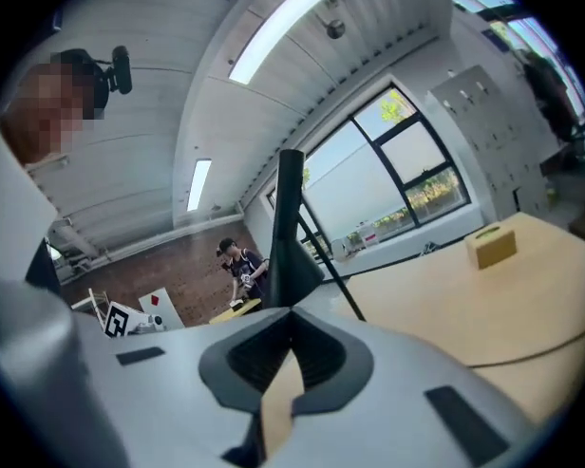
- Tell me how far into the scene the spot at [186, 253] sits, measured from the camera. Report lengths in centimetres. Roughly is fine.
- 287 cm
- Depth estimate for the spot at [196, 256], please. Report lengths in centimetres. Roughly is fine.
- 299 cm
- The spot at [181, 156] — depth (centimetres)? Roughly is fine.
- 135 cm
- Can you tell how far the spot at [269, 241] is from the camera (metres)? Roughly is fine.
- 3.79 m
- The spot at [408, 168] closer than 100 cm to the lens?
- no
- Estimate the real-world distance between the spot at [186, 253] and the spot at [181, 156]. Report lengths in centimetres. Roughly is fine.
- 236 cm
